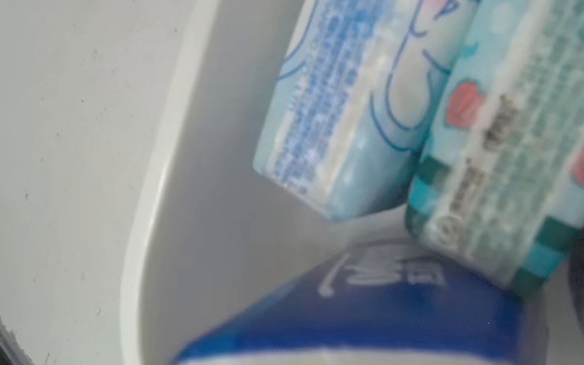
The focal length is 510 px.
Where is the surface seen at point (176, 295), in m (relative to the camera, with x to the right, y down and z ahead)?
(-0.024, 0.022, 0.103)

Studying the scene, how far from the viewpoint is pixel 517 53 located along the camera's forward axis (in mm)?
74

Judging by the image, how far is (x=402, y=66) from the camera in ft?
0.272

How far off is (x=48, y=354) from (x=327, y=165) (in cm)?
17.0

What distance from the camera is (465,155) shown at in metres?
0.078

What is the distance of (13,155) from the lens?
19.8 centimetres

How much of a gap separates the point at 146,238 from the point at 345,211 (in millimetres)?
39

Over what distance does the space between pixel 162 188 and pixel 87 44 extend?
0.347 feet

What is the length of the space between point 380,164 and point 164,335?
5.5cm

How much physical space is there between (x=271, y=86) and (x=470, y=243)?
0.142ft

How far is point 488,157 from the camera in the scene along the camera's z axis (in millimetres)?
77

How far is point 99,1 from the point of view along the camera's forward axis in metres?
0.171

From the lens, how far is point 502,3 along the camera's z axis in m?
0.074

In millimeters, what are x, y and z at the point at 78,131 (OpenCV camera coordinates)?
(-80, -18, 182)

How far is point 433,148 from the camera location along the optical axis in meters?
0.080

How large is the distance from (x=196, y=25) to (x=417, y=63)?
1.51 inches

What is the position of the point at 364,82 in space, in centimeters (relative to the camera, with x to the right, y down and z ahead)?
(1.2, -1.6, 8.6)

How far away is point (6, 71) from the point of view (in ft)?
0.637
